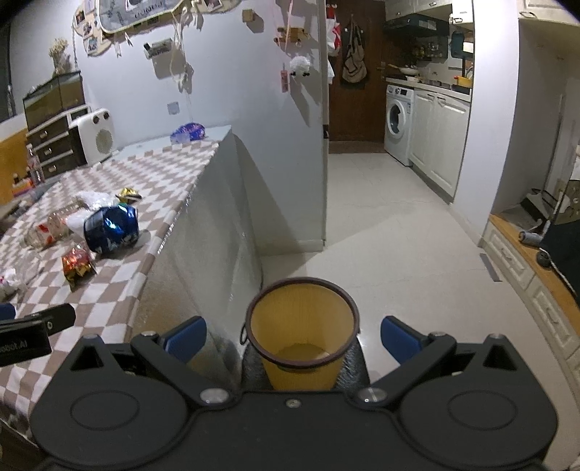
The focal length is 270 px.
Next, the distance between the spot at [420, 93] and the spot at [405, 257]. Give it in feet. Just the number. 5.3
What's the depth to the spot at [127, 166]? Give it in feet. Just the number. 2.5
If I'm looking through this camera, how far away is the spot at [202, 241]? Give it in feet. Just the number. 2.0
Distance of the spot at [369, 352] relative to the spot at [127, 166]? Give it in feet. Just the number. 3.9
